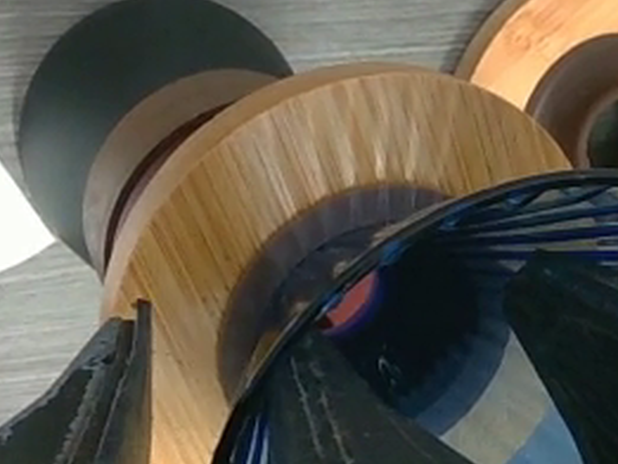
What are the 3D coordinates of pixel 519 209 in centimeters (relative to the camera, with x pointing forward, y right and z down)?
(15.7, 3.4, -0.4)

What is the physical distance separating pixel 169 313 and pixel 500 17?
0.663 ft

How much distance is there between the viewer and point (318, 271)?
14.6 centimetres

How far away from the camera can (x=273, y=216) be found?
162 millimetres

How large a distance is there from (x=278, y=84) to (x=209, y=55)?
0.366 feet

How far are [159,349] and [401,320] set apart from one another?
0.058 metres

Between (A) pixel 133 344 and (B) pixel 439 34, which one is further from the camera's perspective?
(B) pixel 439 34

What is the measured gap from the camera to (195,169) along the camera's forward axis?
158mm

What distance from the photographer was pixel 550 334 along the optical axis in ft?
0.501

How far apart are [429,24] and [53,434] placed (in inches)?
9.98

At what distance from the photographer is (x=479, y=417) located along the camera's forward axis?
188 mm

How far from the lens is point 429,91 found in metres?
0.167

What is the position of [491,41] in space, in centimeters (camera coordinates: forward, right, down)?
(31.7, 6.1, -6.4)

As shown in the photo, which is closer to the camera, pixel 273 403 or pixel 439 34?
pixel 273 403

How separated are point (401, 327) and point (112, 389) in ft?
0.325

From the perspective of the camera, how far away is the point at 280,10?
29.8 centimetres

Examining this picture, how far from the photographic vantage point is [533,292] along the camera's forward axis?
0.505 ft

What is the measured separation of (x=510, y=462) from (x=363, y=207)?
0.060m

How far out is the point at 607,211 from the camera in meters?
0.144

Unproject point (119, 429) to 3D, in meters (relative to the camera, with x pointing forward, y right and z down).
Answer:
(0.102, -0.021, 0.022)
